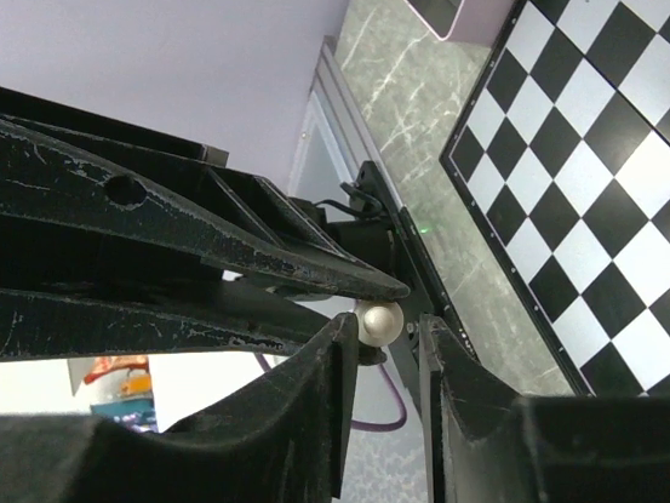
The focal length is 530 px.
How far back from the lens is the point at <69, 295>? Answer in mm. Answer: 147 millimetres.
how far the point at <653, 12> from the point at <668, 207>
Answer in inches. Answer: 3.7 inches.
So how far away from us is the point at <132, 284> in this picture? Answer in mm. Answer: 163 millimetres.
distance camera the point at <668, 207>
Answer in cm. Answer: 23.4 centimetres.
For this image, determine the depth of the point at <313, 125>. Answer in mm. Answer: 721 millimetres.
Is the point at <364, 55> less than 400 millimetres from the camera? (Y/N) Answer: N.
